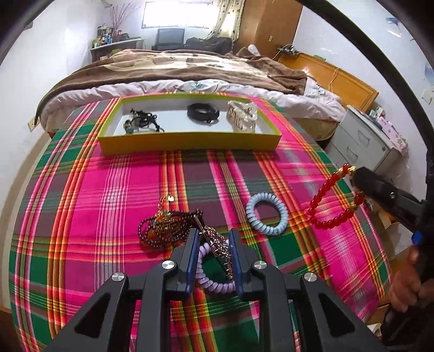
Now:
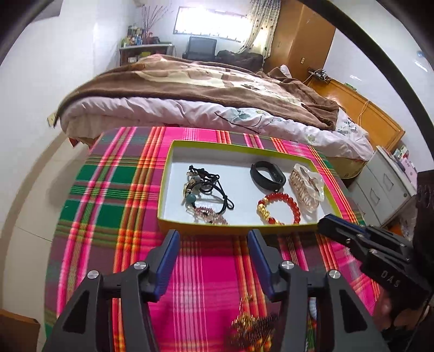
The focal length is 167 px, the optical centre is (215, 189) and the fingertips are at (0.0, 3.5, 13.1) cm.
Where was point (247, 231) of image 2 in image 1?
[170, 142]
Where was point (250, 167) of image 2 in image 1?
[187, 108]
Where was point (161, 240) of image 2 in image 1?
[102, 161]
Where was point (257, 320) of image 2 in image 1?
[171, 214]
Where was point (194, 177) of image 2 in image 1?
[133, 116]
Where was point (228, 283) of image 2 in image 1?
[151, 185]
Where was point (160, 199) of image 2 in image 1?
[103, 128]
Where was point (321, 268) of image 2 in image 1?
[262, 180]
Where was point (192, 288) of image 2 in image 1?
[118, 190]
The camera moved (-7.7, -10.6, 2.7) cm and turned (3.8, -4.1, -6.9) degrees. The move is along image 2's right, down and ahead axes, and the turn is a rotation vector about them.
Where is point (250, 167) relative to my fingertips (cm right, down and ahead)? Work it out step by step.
Match in image 1: (187, 108)
Lens distortion: too large to triangulate
Depth ~ 28.7 cm
Right of the camera ~ 6.3 cm
Down from the camera ~ -3.8 cm
From the fingertips = (right, down, depth) - fingertips = (6.3, -3.8, 28.7) - (0.0, 3.5, 13.1) = (6.3, -7.3, 15.6) cm
Between the fingers? no
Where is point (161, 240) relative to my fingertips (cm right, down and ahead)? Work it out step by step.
Match in image 1: (102, 161)
Lens distortion: too large to triangulate
Depth ~ 18.4 cm
Right of the camera ~ -6.3 cm
Down from the camera ~ 6.1 cm
From the fingertips = (right, down, depth) - fingertips = (-6.3, 6.1, 18.4) - (0.0, 3.5, 13.1) = (-6.3, 2.6, 5.3) cm
Between the fingers? no
